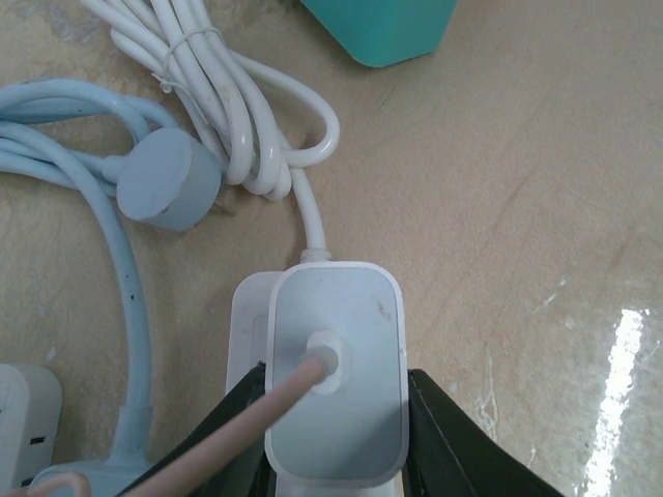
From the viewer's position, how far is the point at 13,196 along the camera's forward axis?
0.18 m

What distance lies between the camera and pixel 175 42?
16.3 cm

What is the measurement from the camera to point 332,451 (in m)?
0.07

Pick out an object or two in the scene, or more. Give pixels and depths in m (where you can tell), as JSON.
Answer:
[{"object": "bundled white cable", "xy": [223, 115]}, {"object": "white power strip", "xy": [250, 322], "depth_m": 0.126}, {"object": "white plug", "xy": [337, 362], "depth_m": 0.074}, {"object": "round plug", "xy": [168, 181], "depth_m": 0.136}]

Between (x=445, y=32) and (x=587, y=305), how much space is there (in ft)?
0.46

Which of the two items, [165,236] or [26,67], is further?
[26,67]

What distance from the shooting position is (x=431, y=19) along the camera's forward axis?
16.7 centimetres

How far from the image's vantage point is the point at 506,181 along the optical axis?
0.17m

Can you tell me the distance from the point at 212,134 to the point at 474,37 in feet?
0.43

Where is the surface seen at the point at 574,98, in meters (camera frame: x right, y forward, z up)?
(0.106, 0.176, 0.066)

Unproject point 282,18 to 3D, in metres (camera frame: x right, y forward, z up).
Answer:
(-0.026, 0.204, 0.118)

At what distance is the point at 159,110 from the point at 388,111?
0.10 metres

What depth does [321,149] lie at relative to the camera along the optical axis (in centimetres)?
15.3

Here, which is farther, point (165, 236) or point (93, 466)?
point (165, 236)

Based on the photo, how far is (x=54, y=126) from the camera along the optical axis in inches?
7.61

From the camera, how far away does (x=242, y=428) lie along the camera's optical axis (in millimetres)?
61

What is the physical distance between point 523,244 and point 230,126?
0.391 feet

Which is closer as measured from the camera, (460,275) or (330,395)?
(330,395)
